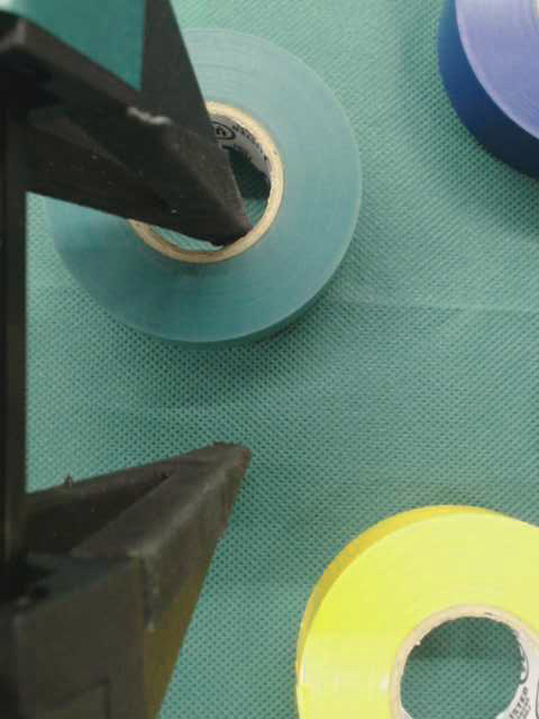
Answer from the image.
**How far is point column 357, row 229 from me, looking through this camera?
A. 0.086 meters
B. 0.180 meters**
B

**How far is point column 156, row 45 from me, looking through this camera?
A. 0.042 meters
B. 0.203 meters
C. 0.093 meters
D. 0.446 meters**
C

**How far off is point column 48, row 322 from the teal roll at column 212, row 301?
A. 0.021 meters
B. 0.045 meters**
B

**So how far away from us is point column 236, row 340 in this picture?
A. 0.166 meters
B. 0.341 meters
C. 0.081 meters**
A

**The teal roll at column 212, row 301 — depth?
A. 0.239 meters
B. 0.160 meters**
B

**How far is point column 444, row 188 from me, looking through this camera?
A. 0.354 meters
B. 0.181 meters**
B

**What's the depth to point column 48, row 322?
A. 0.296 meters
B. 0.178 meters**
B

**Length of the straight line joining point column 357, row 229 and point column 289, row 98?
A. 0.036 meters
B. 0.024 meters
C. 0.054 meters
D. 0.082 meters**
A

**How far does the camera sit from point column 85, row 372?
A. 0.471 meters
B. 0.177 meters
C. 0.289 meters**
B

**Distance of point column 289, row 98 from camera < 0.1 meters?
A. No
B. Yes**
A

